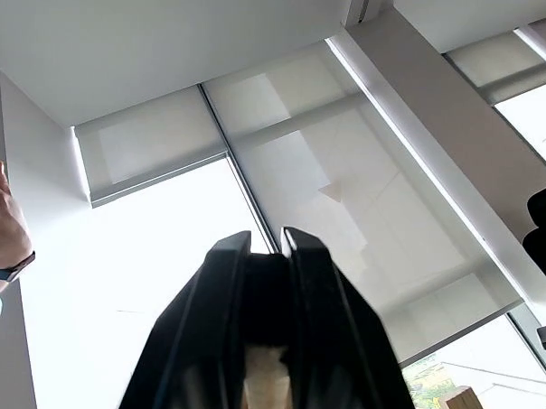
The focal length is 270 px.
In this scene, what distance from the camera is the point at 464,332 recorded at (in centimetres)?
150.1

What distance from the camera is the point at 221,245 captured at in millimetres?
80

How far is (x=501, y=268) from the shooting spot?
1564 millimetres

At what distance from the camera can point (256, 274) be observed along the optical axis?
7.9cm

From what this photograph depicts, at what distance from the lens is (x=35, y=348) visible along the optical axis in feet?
3.163

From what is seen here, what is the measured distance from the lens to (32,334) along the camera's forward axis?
0.973m

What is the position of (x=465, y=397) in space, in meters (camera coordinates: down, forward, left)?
(0.208, 0.286, -0.206)

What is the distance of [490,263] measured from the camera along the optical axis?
1.636m

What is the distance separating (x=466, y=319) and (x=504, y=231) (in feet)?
1.716

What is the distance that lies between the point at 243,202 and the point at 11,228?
1.482 metres

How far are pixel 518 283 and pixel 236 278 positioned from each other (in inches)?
78.78

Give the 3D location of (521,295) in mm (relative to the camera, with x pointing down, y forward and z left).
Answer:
(503, 1505, -1365)

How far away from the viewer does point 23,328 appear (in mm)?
952

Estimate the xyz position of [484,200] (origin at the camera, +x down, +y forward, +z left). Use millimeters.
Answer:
(-17, 1508, -1137)

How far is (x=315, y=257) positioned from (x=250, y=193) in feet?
5.739

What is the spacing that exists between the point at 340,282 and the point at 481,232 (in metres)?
1.930

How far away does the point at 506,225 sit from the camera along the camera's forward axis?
4.751 feet
